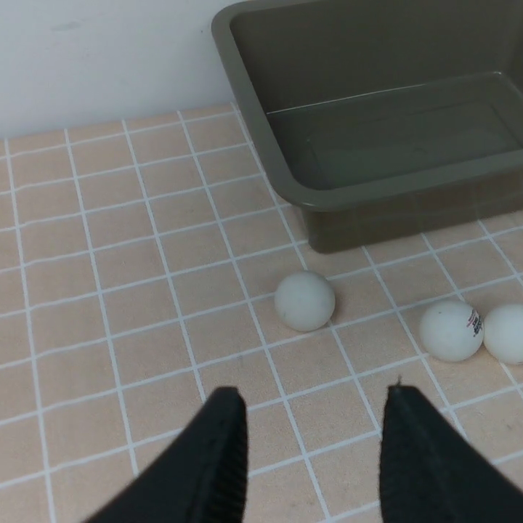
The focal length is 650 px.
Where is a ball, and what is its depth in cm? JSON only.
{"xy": [304, 295], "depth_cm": 41.7}
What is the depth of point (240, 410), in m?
0.10
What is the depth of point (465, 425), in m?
0.41
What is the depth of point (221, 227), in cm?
49.6
